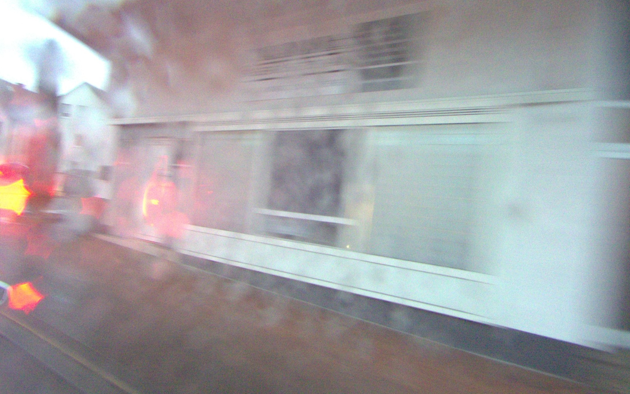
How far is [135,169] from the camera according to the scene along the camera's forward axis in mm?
6893

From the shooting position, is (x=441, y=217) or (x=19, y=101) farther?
(x=19, y=101)

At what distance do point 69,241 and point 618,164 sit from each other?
8.81 m

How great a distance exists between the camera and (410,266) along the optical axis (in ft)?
13.0

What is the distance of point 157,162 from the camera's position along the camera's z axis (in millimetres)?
6793

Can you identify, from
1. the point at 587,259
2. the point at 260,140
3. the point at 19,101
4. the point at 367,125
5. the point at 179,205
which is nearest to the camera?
the point at 587,259

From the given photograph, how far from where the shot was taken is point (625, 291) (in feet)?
10.5

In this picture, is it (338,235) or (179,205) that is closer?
(338,235)

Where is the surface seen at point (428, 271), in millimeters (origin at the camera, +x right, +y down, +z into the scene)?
(1327, 751, 3836)

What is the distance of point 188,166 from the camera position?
5.96 metres

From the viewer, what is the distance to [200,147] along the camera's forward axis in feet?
19.4

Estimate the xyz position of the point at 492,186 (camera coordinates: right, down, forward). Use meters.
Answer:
(1.98, -0.20, 3.64)

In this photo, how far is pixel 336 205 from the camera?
454 centimetres

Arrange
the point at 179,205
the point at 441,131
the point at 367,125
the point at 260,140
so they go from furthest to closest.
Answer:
1. the point at 179,205
2. the point at 260,140
3. the point at 367,125
4. the point at 441,131

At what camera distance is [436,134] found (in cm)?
400

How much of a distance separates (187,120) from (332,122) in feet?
10.1

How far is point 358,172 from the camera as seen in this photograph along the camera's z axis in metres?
4.39

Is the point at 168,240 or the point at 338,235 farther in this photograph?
the point at 168,240

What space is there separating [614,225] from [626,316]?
87cm

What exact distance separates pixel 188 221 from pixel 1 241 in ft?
11.8

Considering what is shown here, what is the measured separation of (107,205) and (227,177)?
11.4 ft

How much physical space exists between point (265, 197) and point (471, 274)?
10.0 feet

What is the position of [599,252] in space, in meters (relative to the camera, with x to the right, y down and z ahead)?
(2.77, 0.44, 3.17)
